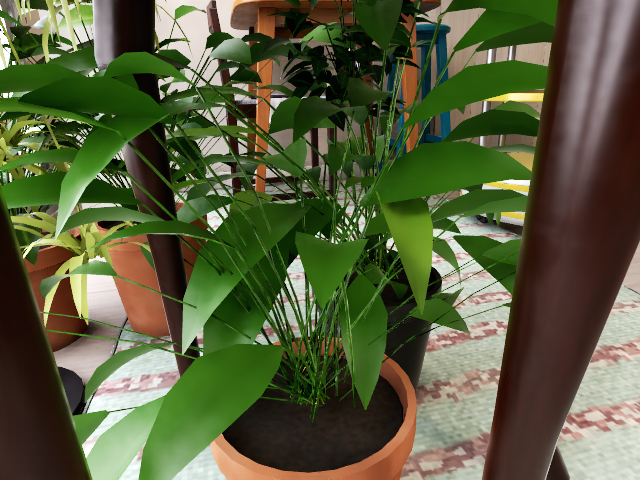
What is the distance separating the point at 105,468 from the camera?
276 millimetres

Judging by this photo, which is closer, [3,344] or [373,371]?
[3,344]

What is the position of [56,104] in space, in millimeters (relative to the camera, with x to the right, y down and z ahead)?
(-158, -81, 257)

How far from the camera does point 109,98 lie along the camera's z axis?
0.267 m

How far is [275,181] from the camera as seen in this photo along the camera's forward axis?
2056mm

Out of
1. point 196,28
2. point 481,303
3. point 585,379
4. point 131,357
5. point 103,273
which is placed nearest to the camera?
point 103,273

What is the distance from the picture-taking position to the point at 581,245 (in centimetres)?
17.8

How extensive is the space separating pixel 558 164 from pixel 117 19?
1.351 ft

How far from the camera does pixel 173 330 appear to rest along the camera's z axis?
0.529 metres

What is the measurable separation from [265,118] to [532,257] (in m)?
1.418

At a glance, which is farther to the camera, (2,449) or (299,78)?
(299,78)

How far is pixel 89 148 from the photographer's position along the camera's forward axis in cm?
26.8

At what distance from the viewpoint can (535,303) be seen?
0.201 meters

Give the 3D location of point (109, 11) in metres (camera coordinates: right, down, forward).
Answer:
(-0.198, -0.214, 0.404)

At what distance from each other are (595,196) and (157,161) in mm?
417

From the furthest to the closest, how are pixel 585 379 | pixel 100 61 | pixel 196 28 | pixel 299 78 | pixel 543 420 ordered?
1. pixel 196 28
2. pixel 585 379
3. pixel 299 78
4. pixel 100 61
5. pixel 543 420

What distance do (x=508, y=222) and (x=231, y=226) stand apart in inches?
48.36

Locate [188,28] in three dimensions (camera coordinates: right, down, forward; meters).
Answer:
(-0.605, -0.973, 1.979)

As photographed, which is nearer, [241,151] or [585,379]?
[585,379]

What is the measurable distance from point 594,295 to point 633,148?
2.53 inches

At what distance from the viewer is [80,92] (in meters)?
0.257

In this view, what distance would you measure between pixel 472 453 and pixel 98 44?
0.666 meters

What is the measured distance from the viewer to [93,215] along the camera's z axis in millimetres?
333
